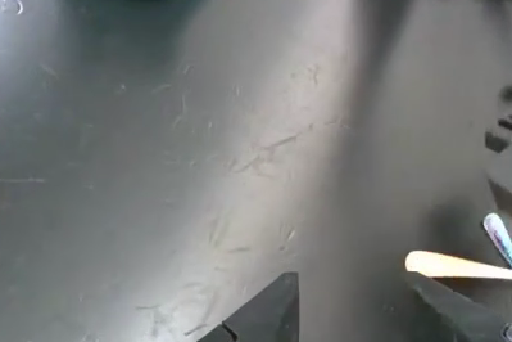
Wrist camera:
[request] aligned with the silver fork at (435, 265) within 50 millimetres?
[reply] no
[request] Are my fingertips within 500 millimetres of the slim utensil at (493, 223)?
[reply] yes
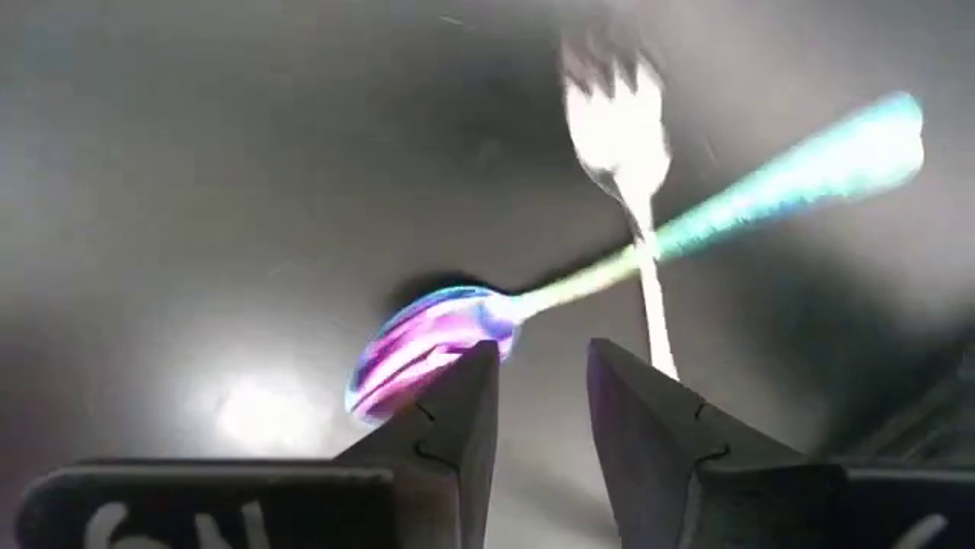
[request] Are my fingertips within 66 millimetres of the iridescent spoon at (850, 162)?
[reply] no
